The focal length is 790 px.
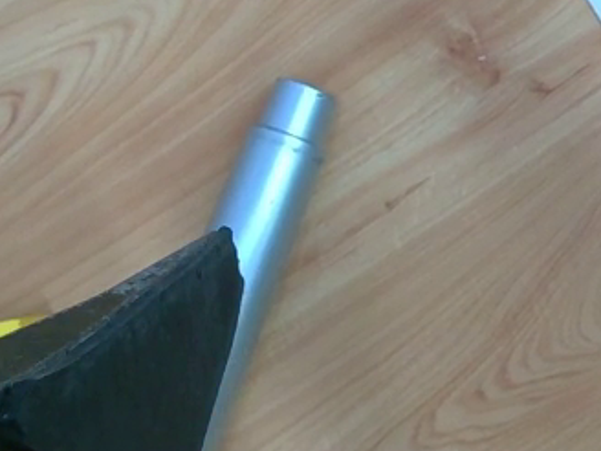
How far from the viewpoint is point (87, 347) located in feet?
0.32

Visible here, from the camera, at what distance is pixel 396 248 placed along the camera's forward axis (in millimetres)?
314

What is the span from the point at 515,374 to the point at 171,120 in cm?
17.1

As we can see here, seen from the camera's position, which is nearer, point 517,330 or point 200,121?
point 517,330

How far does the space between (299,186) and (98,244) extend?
3.58 inches

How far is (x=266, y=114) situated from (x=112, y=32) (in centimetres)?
8.4

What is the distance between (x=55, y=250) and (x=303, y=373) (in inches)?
4.38

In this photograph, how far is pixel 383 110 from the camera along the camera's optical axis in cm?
31.8

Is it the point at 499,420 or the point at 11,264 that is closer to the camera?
the point at 499,420

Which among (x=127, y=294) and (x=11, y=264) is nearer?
(x=127, y=294)

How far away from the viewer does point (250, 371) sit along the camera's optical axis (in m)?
0.33

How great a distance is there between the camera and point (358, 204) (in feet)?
1.04

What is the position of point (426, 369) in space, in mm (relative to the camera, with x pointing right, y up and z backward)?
(49, -56, -310)

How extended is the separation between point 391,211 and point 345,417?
8.1 cm

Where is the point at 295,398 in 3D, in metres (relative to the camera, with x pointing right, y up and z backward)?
(0.000, -0.067, -0.320)

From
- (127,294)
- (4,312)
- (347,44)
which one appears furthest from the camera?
(4,312)

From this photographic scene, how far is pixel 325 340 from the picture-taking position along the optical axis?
1.046 ft

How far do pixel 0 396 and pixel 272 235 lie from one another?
0.22 m

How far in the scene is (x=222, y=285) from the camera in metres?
0.14

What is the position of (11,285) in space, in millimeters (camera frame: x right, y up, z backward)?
(-112, -23, -347)

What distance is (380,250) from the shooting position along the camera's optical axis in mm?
316

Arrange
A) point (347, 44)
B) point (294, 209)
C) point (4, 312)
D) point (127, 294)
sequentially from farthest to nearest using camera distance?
1. point (4, 312)
2. point (347, 44)
3. point (294, 209)
4. point (127, 294)

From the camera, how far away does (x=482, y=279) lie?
306 mm
